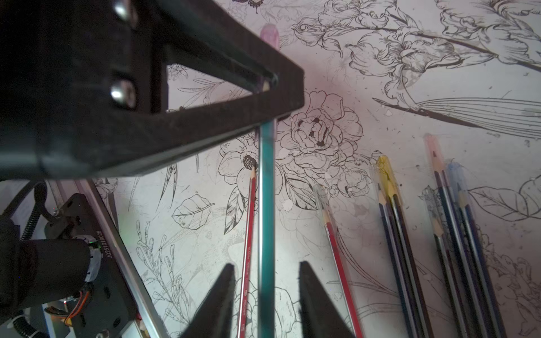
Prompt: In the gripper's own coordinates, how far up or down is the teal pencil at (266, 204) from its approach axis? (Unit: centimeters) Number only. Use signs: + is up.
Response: 2.8

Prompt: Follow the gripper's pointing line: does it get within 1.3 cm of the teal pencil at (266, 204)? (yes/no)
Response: No.

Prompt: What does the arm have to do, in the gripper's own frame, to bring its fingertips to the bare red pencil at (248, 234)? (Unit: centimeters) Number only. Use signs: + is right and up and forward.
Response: -1.9, -6.5, 9.0

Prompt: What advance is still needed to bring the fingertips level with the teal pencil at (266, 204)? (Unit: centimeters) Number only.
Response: 1.6

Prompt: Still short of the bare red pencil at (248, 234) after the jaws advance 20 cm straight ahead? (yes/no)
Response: No.

